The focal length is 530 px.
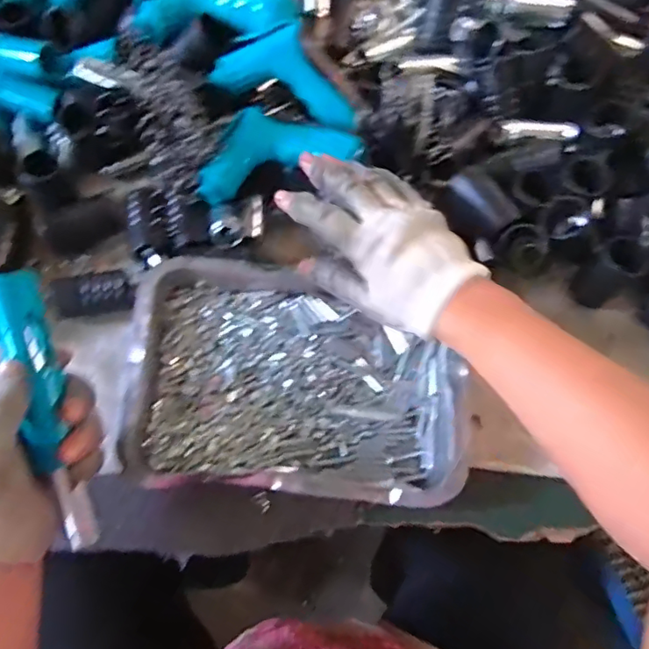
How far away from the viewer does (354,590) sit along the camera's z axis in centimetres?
89.4

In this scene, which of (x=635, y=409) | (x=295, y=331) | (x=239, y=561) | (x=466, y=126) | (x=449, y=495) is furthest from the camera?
(x=239, y=561)

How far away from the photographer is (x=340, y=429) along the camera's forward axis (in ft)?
1.35

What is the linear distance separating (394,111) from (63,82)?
29.6 cm

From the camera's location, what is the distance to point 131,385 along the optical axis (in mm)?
386

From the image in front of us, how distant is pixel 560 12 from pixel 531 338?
0.35 m

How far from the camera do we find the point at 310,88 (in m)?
0.47

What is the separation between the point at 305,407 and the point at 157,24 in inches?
14.42

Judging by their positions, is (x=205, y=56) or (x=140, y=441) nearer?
(x=140, y=441)

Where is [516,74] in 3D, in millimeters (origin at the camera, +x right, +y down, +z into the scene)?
(175, -229, 506)

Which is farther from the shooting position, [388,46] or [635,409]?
[388,46]

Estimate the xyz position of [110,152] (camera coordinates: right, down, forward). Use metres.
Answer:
(-0.197, -0.158, 0.480)

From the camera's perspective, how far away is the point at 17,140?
48.4 cm

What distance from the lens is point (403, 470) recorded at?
40.1cm

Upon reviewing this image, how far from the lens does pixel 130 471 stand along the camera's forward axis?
38.3 centimetres

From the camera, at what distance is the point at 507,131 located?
1.552 ft

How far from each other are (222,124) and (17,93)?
203 mm

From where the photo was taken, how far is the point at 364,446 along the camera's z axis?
408mm

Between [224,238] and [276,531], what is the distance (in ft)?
0.79

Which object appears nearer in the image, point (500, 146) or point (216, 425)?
point (216, 425)

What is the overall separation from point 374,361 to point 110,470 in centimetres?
21.9

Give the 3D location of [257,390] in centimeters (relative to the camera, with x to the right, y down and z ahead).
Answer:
(-5.4, 5.3, 41.9)

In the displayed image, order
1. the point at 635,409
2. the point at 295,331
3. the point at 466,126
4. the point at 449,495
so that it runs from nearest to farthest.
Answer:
the point at 635,409, the point at 449,495, the point at 295,331, the point at 466,126
